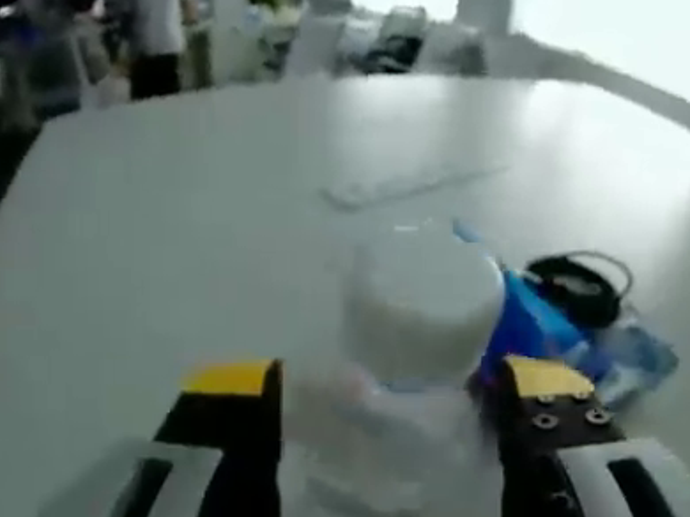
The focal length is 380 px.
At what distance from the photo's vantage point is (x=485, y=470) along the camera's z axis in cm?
19.0

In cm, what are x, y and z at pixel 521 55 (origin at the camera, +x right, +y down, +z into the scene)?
(81.1, -92.6, 141.9)

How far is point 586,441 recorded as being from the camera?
6.4 cm

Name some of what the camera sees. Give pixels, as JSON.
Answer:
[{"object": "blurred bottle", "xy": [413, 321]}]

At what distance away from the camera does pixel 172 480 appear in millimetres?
60

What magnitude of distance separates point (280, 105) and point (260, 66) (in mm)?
2318

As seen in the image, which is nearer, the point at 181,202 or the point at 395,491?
the point at 395,491

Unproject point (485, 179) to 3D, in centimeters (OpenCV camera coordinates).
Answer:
(20.0, -10.9, 50.0)

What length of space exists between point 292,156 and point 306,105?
0.269 metres

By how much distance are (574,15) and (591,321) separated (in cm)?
258.6

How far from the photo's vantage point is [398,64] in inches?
85.97

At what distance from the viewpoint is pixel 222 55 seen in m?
2.476

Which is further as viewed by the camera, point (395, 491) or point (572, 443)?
point (395, 491)

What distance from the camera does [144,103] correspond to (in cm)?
69.7

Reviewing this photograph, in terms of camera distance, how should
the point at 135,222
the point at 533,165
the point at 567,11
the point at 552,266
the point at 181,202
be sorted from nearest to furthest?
1. the point at 552,266
2. the point at 135,222
3. the point at 181,202
4. the point at 533,165
5. the point at 567,11

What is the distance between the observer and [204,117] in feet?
2.072

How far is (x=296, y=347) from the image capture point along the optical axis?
0.863ft

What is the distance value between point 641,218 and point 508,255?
11.58 inches
